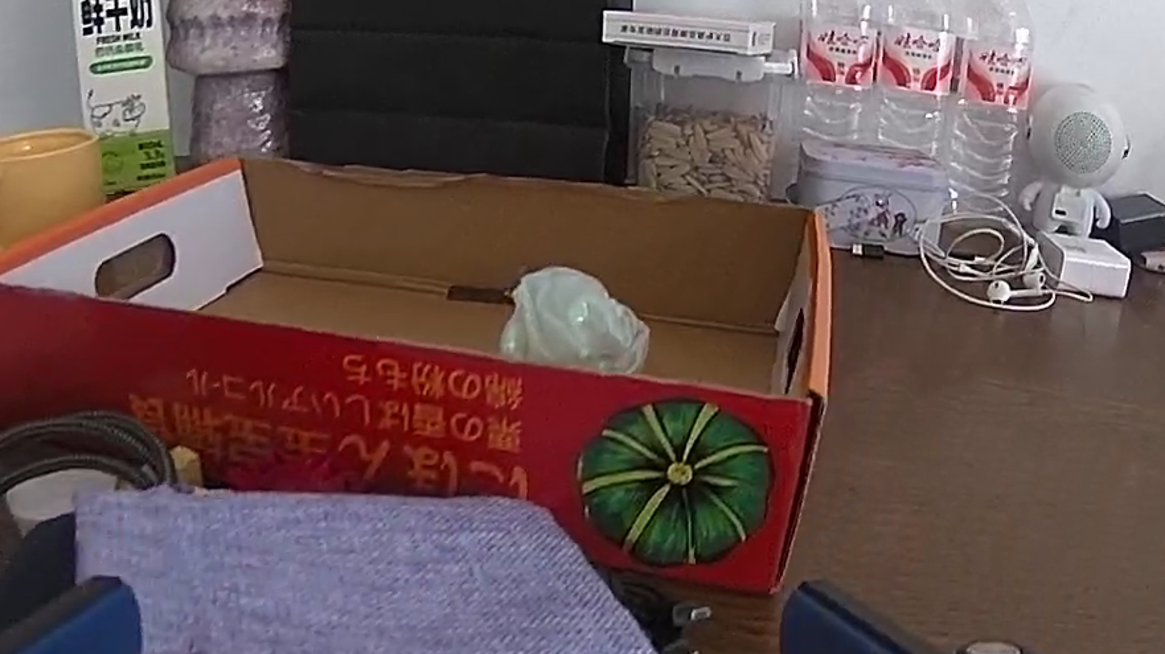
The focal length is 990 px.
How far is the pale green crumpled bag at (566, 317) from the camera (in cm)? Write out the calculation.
Real size ≈ 5.4 cm
Edge pixels: (511, 310), (649, 329)
Size in pixels = sqrt((649 - 511)^2 + (329 - 310)^2) = 139 px
Depth = focal length * real size / size in pixels = 990 * 5.4 / 139 = 38.5 cm
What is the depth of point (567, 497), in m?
0.303
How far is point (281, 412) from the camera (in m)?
0.326
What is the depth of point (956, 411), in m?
0.416
